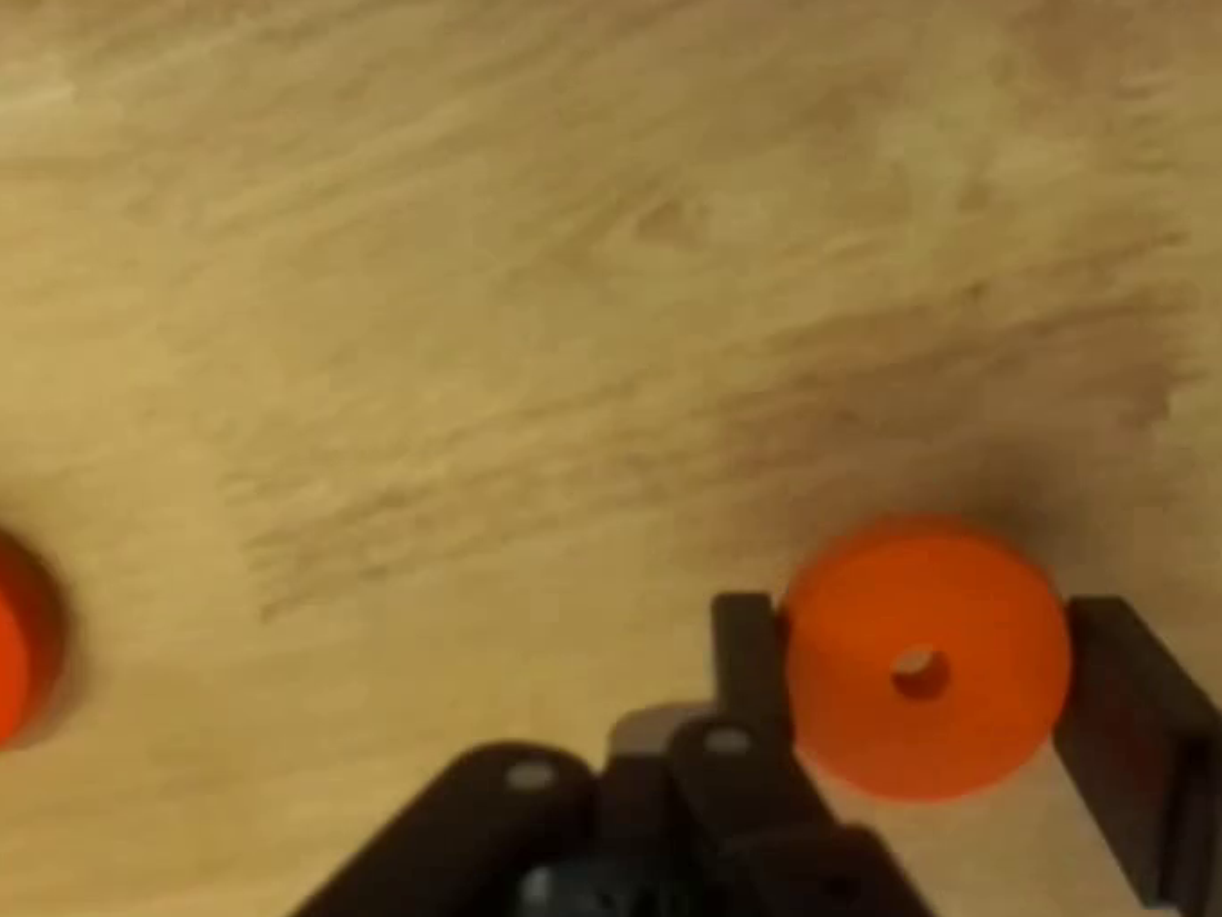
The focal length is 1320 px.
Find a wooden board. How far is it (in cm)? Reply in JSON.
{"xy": [430, 249], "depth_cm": 17.8}
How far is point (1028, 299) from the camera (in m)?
0.177
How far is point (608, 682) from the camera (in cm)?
19.2
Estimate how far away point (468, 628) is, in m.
0.191
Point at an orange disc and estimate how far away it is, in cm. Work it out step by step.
Location: (926, 614)
Edges: (922, 519), (936, 799)
Size in the image = √((936 - 922)² + (799 - 519)²) = 280 px
True size ≈ 3.4 cm
Depth = focal length · true size / size in the image = 1320 · 3.4 / 280 = 16.0 cm
